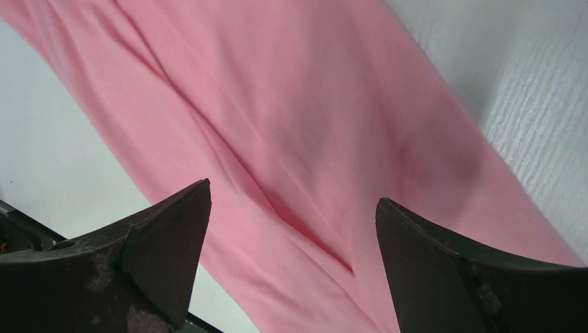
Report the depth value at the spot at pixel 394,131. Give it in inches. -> 6.2 inches.
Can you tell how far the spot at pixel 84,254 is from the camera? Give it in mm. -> 65 millimeters from the camera.
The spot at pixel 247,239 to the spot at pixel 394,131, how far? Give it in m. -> 0.136 meters or so.
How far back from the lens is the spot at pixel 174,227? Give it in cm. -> The spot at pixel 174,227 sits about 10.8 centimeters away.
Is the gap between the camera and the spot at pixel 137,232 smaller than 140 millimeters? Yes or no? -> Yes.
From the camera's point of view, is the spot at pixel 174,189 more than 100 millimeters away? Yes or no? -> Yes.
